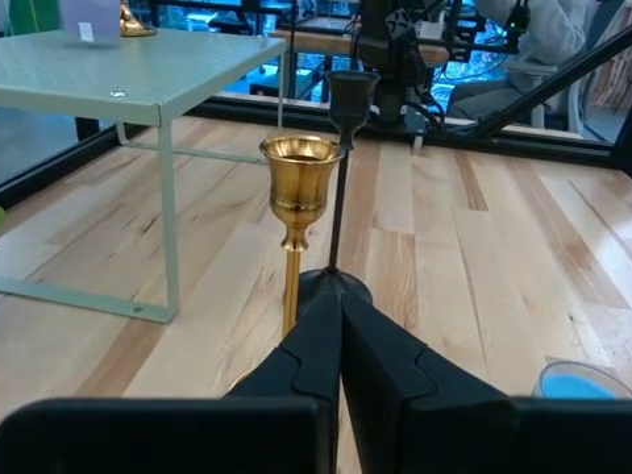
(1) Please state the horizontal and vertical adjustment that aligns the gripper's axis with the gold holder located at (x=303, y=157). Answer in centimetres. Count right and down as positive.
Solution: (-1.0, -2.8)
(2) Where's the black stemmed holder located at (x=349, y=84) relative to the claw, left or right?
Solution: right
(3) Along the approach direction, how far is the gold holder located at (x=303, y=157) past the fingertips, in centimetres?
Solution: 8.1
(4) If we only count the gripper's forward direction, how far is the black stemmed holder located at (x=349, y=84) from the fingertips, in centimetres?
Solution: 17.3
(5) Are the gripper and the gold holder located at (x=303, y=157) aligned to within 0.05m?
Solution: yes
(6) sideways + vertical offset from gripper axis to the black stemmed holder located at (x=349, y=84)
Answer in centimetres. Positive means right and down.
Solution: (1.8, -5.7)
